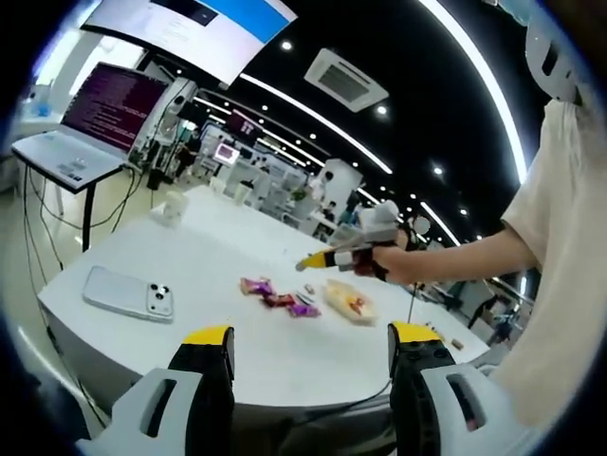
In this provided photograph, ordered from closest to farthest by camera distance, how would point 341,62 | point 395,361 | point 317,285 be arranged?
point 395,361, point 317,285, point 341,62

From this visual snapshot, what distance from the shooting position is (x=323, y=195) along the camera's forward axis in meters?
4.837

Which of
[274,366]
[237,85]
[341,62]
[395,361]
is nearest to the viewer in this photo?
[395,361]

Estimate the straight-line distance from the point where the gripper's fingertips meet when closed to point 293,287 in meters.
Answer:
0.442

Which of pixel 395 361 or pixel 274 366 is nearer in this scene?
pixel 395 361

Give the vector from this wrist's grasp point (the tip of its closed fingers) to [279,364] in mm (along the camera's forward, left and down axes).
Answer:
(139, 41, 155)

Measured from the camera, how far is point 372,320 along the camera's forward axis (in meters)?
0.595

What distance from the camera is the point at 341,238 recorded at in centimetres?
352.6

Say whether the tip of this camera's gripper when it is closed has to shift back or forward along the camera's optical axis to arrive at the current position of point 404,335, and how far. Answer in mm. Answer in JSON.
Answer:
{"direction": "back", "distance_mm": 39}

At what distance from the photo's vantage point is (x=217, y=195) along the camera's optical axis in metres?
1.058

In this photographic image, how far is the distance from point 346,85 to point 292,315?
2637mm

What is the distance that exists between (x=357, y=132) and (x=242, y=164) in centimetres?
296.4

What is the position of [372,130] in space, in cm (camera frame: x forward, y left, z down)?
(354.2, -131.1, -204.6)

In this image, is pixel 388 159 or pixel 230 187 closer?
pixel 230 187

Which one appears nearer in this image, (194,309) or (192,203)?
(194,309)

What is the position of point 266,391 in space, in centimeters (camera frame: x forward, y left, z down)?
(20.1, 5.5, 21.1)

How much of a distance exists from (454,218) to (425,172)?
173.8 centimetres

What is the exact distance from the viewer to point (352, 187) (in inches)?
201.64

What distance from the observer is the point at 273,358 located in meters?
0.269

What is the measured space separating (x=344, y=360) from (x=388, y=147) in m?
4.369

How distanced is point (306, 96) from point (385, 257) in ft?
13.616

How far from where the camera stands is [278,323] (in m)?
0.364

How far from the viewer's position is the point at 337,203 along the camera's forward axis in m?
5.093

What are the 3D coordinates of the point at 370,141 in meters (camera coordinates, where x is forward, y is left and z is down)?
(3.977, -1.397, -2.014)

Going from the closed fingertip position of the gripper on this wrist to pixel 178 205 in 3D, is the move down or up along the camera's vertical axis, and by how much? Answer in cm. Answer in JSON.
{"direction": "up", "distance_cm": 11.9}

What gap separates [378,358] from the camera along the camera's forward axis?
0.396 meters

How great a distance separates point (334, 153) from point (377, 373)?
5.716 metres
